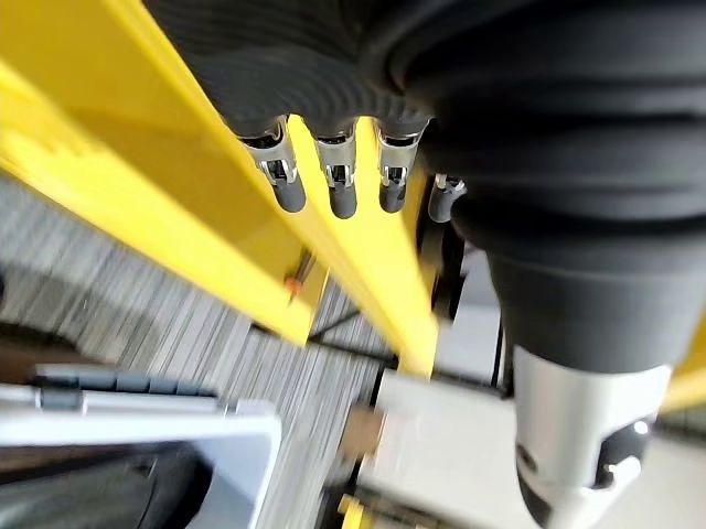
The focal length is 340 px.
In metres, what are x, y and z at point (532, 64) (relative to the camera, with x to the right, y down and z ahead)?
(0.022, -0.028, 0.044)

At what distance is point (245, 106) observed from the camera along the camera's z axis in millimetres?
93

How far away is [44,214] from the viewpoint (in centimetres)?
56.8

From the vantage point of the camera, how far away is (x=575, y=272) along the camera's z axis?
54 millimetres

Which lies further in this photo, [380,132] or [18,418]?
[18,418]

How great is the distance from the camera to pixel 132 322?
73.6 cm

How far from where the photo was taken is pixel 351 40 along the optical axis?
0.203ft

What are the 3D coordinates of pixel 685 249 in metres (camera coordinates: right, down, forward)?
(0.045, -0.005, 0.048)

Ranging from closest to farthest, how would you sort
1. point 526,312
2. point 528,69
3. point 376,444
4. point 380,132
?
point 528,69
point 526,312
point 380,132
point 376,444

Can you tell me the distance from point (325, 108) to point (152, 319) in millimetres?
837

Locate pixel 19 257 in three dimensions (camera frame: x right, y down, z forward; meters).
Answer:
(-0.544, -0.044, 0.548)

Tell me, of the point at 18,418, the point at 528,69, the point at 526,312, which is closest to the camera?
the point at 528,69

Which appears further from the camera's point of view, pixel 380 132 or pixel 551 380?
pixel 380 132

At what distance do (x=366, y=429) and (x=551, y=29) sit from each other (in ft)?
5.642

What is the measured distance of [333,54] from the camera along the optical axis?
0.222 ft

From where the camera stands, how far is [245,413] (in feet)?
1.332

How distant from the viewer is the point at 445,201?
0.156 metres

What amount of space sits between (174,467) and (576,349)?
0.464 m

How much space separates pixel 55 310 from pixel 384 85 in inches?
30.15

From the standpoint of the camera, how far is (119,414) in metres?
0.261

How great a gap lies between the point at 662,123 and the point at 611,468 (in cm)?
6.9

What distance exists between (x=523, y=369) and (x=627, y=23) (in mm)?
61

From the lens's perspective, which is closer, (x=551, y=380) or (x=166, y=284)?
(x=551, y=380)
